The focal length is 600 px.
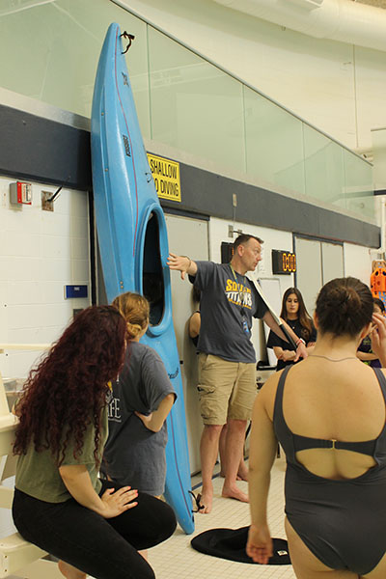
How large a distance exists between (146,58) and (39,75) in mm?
1104

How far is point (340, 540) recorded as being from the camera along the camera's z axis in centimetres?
147

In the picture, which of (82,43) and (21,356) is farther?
(82,43)

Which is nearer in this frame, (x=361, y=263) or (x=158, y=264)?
(x=158, y=264)

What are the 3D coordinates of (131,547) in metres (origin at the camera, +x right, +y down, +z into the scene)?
(-0.19, 0.80, 1.88)

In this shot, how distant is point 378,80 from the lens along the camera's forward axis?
464 inches

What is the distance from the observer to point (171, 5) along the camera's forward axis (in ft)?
27.6

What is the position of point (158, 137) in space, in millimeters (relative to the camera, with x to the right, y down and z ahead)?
(-235, -1041, 4129)

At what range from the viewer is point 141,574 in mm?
1846

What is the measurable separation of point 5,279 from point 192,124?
2.25 m

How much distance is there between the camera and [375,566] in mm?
1467

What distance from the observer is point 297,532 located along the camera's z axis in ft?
5.04

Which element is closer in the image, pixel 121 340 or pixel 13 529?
pixel 121 340

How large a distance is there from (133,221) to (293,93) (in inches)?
329

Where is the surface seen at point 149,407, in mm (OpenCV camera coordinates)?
(-178, 479, 2439)

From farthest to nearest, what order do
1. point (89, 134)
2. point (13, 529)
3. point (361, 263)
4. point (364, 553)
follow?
point (361, 263)
point (89, 134)
point (13, 529)
point (364, 553)

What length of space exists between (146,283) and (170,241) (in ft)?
1.58

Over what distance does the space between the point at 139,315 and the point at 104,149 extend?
3.96ft

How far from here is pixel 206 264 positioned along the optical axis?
12.9 ft

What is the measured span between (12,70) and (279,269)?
329 cm

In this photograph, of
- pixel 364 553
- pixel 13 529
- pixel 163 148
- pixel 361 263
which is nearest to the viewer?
pixel 364 553

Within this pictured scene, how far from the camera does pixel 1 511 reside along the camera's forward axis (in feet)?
9.13

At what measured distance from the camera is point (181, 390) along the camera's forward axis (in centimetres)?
371
